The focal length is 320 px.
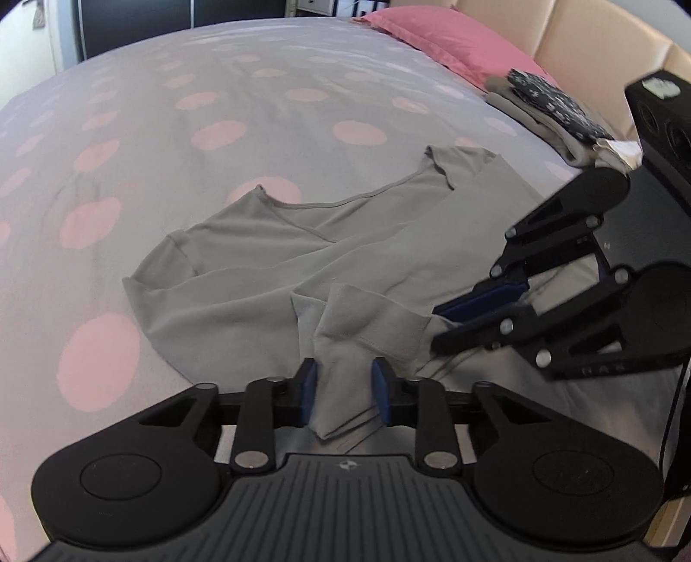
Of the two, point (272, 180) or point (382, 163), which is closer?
point (272, 180)

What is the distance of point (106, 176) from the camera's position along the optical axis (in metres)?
0.276

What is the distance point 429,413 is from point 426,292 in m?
0.158

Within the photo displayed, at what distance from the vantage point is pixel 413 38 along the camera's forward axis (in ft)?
2.853

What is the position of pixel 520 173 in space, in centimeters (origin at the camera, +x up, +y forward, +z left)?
(17.7, 41.4, -26.0)

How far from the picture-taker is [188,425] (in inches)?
2.77

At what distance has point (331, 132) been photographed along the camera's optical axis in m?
0.377

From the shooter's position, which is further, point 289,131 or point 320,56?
point 320,56

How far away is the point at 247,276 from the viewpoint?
215mm

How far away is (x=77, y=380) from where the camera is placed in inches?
6.13

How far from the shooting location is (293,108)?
41.1 centimetres

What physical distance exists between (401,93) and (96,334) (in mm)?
599

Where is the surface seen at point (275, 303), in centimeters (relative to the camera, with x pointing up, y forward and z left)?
(-0.8, 19.9, 4.5)

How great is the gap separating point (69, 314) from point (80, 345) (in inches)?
1.28

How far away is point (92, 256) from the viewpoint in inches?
8.41

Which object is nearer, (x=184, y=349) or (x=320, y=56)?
(x=184, y=349)

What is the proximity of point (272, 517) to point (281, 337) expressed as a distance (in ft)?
0.496

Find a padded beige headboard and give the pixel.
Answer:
[605,47]
